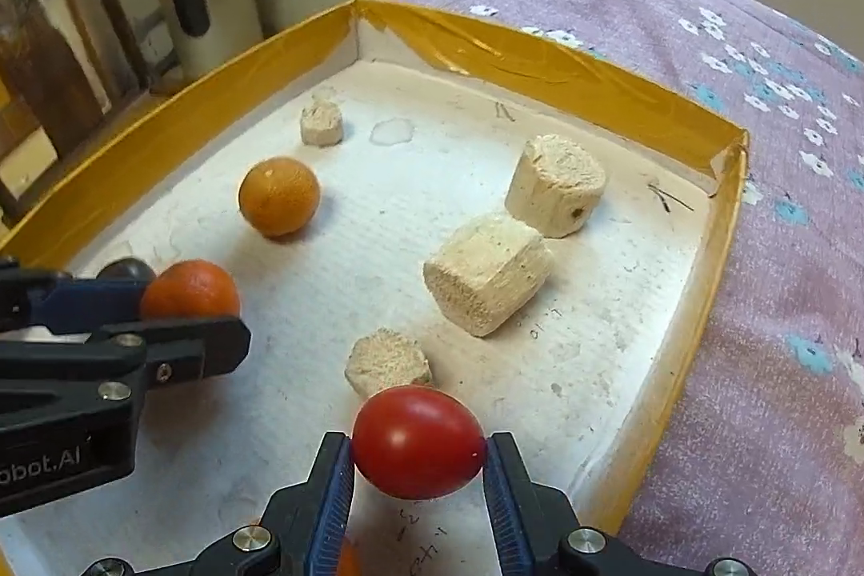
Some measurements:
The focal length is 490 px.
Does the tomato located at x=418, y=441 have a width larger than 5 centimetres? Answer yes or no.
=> no
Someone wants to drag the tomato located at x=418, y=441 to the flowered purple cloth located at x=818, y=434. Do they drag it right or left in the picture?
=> right
